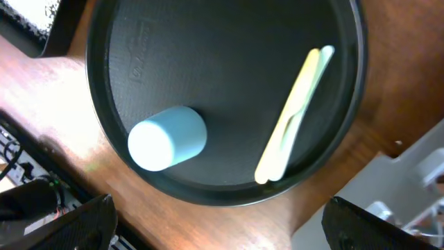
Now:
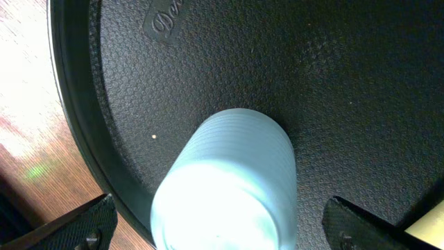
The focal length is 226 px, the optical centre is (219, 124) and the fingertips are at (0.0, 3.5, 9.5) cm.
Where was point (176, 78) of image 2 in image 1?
[147, 96]
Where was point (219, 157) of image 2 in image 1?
[151, 121]
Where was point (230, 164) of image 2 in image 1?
[154, 123]
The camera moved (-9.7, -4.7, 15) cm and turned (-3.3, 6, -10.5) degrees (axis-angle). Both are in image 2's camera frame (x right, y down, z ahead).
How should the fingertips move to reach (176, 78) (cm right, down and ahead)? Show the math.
Same point in image 1: (147, 96)
Lens distortion: small
Without the rotation = (147, 96) rotated by (3.3, -6, 10.5) degrees = (127, 66)
Disparity in x = 127 - 176 = -49 px
Pixels from centre = 127 - 219 = -92 px
Depth = (focal length · move right - pixels from centre · move ahead) / disparity = (226 · (-9.7) - (-92) · 15) / (-49) = (-2192.2 - (-1380)) / (-49) = -812.2 / (-49) = 16.6 cm
Right of the camera = (x - centre x) · depth / focal length = (176 - 219) · 16.6 / 226 = -3.2 cm
Down from the camera = (y - centre y) · depth / focal length = (78 - 124) · 16.6 / 226 = -3.4 cm
From the fingertips = (right, down, depth) - fingertips = (-3.2, -3.4, 16.6) - (0.0, 3.5, 9.5) = (-3.2, -6.9, 7.1) cm
Between the fingers? no
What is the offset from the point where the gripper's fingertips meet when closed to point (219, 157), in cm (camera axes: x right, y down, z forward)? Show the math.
Same point in image 1: (151, 121)
Lens distortion: small
Without the rotation = (151, 121) rotated by (3.3, -6, 10.5) degrees = (127, 93)
Disparity in x = 127 - 219 = -92 px
Pixels from centre = 127 - 219 = -92 px
Depth = (focal length · move right - pixels from centre · move ahead) / disparity = (226 · (-9.7) - (-92) · 15) / (-92) = (-2192.2 - (-1380)) / (-92) = -812.2 / (-92) = 8.8 cm
Right of the camera = (x - centre x) · depth / focal length = (219 - 219) · 8.8 / 226 = 0.0 cm
Down from the camera = (y - centre y) · depth / focal length = (157 - 124) · 8.8 / 226 = 1.3 cm
From the fingertips = (right, down, depth) - fingertips = (0.0, 1.3, 8.8) - (0.0, 3.5, 9.5) = (0.0, -2.2, -0.7) cm
Between the fingers? no
